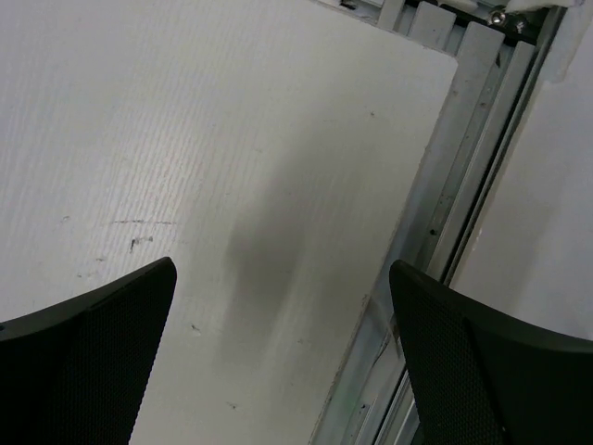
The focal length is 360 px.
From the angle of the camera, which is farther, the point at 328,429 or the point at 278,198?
the point at 328,429

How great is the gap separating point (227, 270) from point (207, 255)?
0.51 inches

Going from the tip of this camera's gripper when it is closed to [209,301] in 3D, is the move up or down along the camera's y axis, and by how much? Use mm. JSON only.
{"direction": "down", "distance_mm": 22}

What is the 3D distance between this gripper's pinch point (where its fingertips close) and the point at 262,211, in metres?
0.044

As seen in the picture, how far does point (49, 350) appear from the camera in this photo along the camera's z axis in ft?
0.247

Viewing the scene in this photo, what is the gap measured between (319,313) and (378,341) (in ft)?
0.130

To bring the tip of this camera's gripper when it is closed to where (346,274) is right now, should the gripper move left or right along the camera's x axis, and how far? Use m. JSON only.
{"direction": "right", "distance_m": 0.032}

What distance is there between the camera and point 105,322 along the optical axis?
0.317 ft

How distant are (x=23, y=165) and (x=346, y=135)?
0.531ft

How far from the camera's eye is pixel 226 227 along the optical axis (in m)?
0.185

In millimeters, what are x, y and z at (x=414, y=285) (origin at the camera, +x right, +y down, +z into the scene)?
(40, 19, 123)

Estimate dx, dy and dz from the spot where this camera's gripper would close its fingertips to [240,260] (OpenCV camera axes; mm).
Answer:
(-23, 0, 37)

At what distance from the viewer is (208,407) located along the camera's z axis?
0.196m

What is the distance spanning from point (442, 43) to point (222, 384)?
0.214 m

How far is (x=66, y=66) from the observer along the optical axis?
17.5 centimetres

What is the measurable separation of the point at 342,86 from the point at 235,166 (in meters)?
0.066

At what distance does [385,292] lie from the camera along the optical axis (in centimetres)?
19.7

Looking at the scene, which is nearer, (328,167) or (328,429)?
(328,167)

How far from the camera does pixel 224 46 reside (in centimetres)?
17.5

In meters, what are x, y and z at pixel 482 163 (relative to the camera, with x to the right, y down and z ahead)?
(0.098, -0.034, 0.190)

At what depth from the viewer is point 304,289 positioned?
0.190 meters

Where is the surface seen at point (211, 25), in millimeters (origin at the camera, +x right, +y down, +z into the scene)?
(-41, -98, 174)

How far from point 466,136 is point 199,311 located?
16.7 cm

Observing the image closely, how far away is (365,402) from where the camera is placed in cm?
20.6

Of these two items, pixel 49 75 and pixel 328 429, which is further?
pixel 328 429
